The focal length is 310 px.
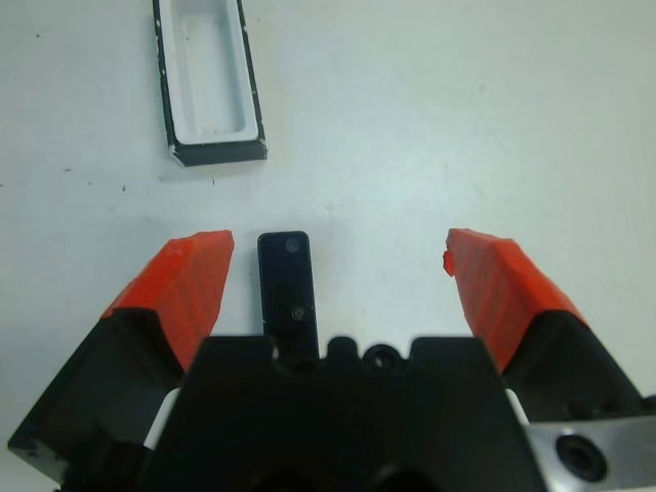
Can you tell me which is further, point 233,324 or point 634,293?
point 634,293

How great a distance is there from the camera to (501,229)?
20.2 cm

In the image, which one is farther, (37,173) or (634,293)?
(634,293)

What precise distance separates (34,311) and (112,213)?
64 mm

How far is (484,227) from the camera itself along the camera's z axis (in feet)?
0.658

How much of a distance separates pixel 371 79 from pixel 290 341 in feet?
0.561

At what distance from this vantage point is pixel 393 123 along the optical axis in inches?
7.75

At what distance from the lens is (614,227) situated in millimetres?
216

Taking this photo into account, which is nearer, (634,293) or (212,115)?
(212,115)

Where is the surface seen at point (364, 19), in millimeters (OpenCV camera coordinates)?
(17, -162, 200)

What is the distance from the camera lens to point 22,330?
15.4 cm

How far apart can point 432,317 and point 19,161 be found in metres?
0.250

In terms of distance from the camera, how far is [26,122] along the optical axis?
0.164 meters

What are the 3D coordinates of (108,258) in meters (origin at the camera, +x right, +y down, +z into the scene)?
(-0.124, -0.004, 0.164)

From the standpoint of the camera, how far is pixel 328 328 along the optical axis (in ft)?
0.588

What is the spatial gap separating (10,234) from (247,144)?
0.135m

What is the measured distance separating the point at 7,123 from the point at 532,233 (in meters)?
0.322

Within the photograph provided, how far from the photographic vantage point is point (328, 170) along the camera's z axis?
0.187 meters

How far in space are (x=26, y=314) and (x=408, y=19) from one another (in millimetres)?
289

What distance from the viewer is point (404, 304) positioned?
0.615ft

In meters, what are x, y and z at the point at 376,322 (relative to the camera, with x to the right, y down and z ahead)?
(0.023, 0.034, 0.184)
